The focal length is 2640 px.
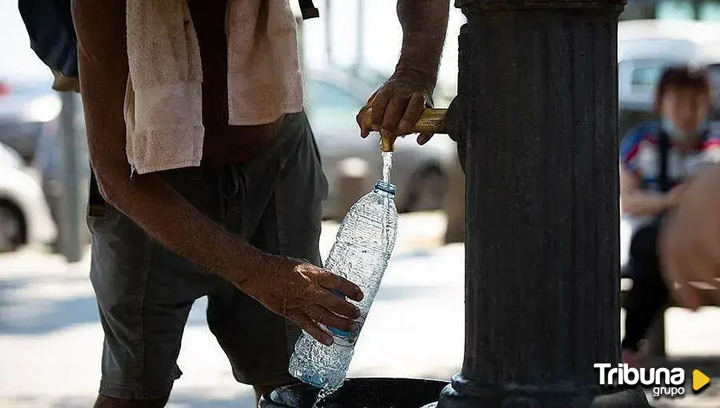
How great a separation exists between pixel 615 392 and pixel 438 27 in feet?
4.53

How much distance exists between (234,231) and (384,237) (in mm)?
531

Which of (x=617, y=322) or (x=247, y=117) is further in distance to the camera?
(x=247, y=117)

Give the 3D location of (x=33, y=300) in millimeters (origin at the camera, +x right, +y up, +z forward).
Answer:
(-2069, -613, 16719)

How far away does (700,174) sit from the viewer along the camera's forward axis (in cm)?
1030

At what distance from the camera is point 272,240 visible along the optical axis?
5.69 m

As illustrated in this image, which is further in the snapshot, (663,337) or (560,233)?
(663,337)

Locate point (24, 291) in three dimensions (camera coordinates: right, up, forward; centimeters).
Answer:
(-223, -58, 1759)

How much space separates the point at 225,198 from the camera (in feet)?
18.0

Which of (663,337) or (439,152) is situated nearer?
(663,337)

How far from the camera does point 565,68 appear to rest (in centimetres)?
388

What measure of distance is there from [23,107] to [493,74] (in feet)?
94.4

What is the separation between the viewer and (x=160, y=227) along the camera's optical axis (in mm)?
4574

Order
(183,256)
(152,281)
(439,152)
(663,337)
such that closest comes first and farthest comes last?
(183,256) → (152,281) → (663,337) → (439,152)

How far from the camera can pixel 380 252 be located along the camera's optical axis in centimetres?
513

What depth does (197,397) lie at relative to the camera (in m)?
11.3

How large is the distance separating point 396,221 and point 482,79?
1.04m

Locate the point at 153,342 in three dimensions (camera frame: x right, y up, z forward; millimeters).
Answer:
(-444, -298, 5680)

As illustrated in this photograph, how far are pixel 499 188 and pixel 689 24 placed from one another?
14593 millimetres

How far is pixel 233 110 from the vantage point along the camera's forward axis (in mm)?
4996

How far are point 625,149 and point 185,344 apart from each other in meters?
3.00

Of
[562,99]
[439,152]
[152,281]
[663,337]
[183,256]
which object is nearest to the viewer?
[562,99]

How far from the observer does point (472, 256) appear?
4094 millimetres
